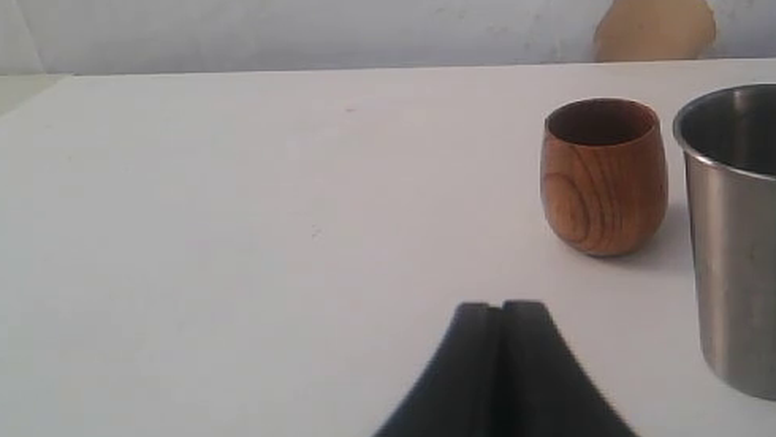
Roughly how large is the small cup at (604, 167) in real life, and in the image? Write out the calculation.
Physical size ≈ 9.2 cm
Edge pixels: (604, 98), (604, 255)
Apparent size = 255 - 98 = 157 px
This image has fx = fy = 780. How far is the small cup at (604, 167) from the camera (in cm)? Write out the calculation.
Distance = focal length · physical size / apparent size = 780 · 9.2 / 157 = 45.7 cm
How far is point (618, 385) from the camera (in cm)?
36.7
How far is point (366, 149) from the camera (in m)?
0.609
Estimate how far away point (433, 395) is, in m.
0.087
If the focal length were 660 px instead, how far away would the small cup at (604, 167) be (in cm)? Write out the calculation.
Distance = focal length · physical size / apparent size = 660 · 9.2 / 157 = 38.7 cm
